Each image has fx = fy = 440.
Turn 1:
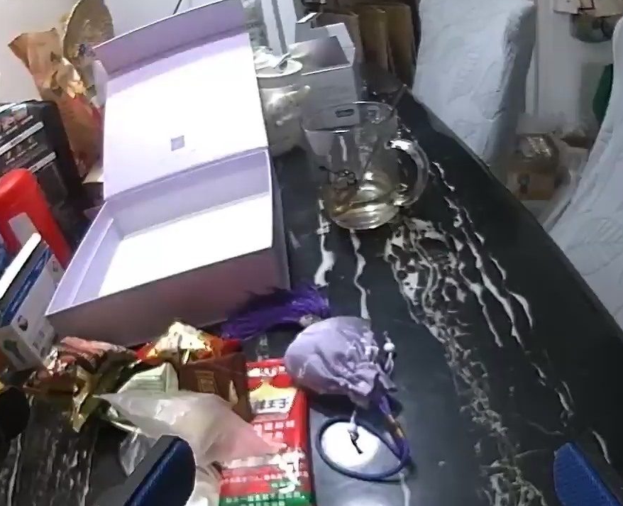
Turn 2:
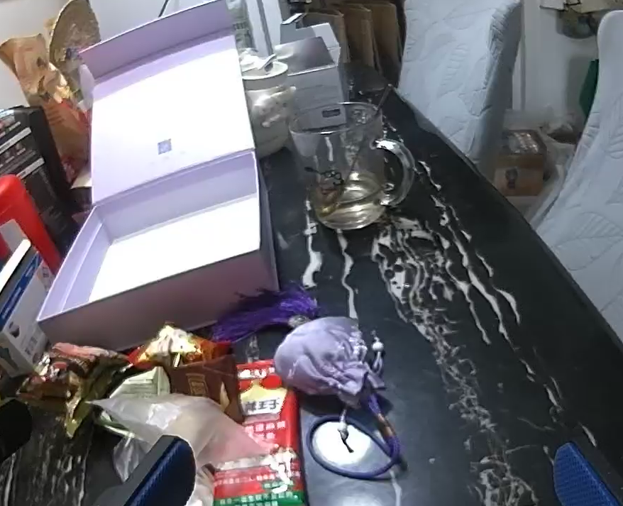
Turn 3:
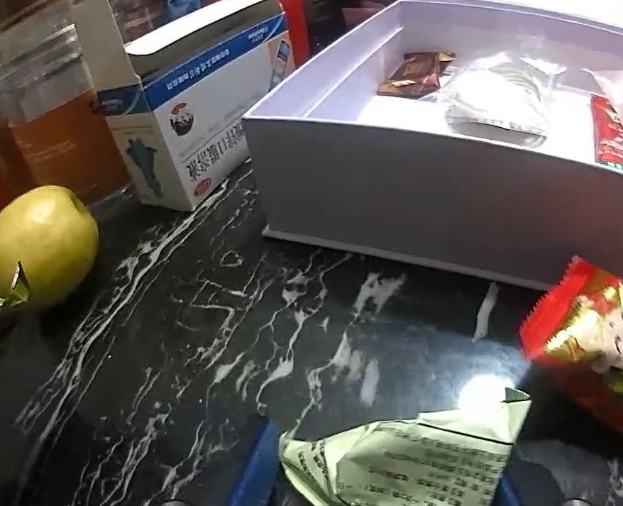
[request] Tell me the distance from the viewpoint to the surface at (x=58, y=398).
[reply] Estimated at 5.9 in.
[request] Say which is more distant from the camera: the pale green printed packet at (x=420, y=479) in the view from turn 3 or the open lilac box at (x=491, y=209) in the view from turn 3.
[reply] I think the open lilac box.
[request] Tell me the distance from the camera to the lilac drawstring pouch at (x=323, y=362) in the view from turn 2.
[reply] Estimated at 10.4 in.
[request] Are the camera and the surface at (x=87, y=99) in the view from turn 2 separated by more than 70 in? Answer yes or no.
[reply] no
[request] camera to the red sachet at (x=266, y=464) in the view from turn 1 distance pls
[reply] It's roughly 9.1 in from the lens.
